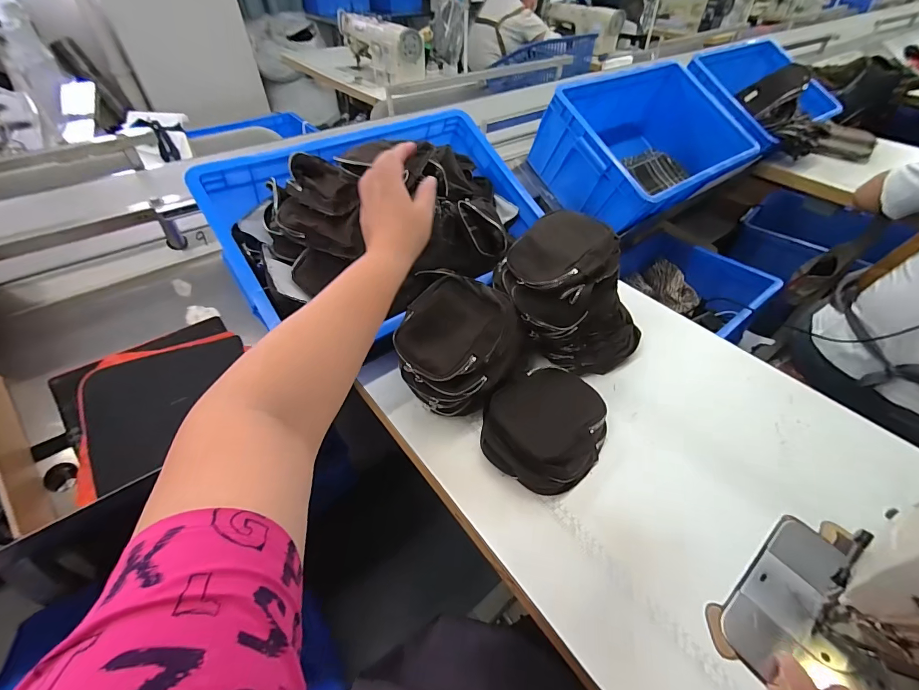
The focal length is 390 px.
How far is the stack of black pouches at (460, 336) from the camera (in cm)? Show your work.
Edge pixels: (503, 294), (412, 392)
Real size ≈ 18.9 cm
Size in pixels = √((503 − 412)² + (392 − 294)²) = 134 px
Distance from the camera = focal length × real size / size in pixels = 390 × 18.9 / 134 = 55.0 cm
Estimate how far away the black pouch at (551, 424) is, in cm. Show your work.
Edge pixels: (544, 367), (544, 495)
Real size ≈ 17.0 cm
Size in pixels = 495 − 367 = 128 px
Distance from the camera = focal length × real size / size in pixels = 390 × 17.0 / 128 = 51.8 cm
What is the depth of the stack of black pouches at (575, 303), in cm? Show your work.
Edge pixels: (533, 224), (625, 360)
Real size ≈ 24.7 cm
Size in pixels = √((625 − 533)² + (360 − 224)²) = 164 px
Distance from the camera = focal length × real size / size in pixels = 390 × 24.7 / 164 = 58.7 cm
